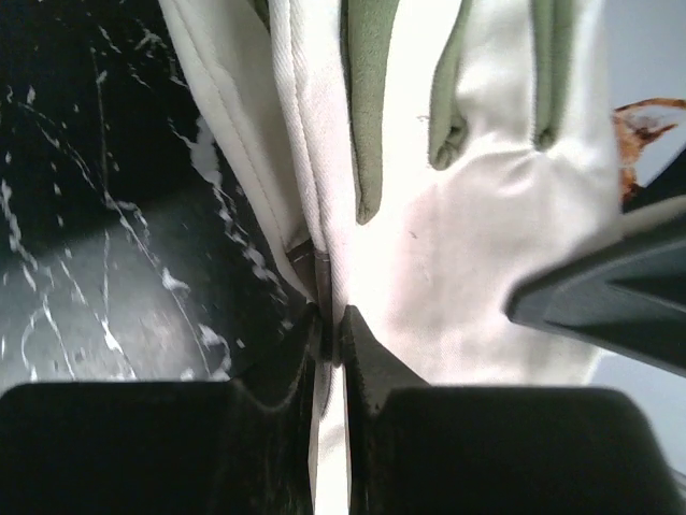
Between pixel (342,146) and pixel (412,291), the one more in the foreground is pixel (342,146).
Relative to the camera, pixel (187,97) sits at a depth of 15.4 cm.
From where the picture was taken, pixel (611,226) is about 15.7 cm away.
